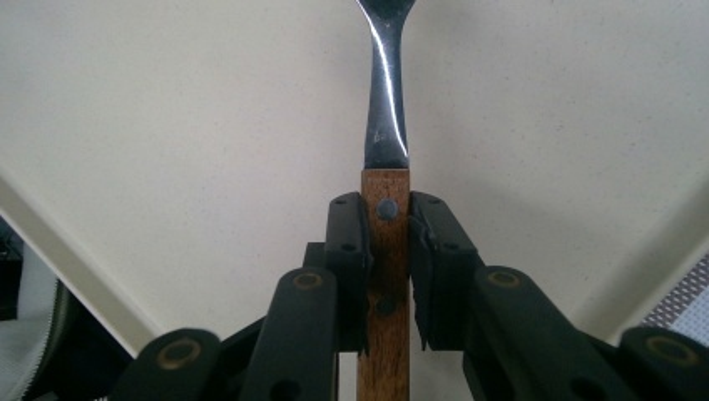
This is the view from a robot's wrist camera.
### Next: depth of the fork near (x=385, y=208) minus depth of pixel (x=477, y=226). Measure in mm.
Close to -43 mm.

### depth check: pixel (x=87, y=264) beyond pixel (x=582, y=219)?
yes

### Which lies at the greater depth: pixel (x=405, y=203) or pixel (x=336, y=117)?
That would be pixel (x=336, y=117).

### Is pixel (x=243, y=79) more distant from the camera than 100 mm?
yes

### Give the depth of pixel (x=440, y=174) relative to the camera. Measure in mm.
138 mm, roughly.

